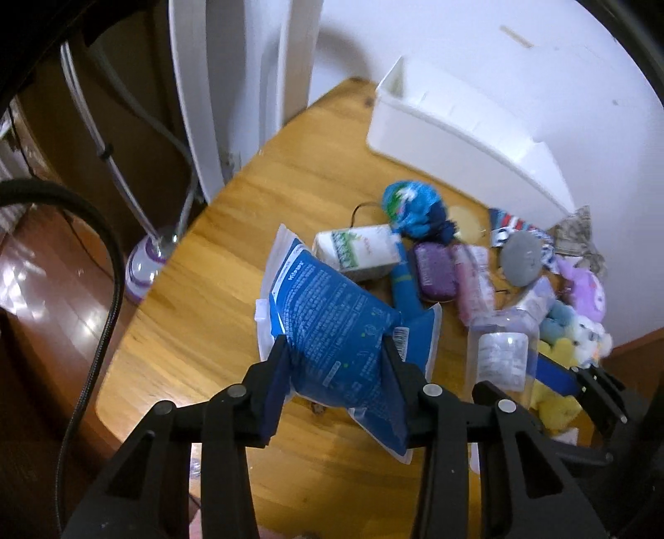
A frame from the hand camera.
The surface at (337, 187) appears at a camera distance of 0.269 m.
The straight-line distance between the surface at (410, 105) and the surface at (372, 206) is 0.122 m.
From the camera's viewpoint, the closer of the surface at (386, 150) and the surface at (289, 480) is the surface at (289, 480).
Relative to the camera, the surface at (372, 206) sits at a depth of 0.267 m.
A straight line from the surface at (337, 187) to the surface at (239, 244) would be 0.124 m long.
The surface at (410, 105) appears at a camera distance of 0.210 m.
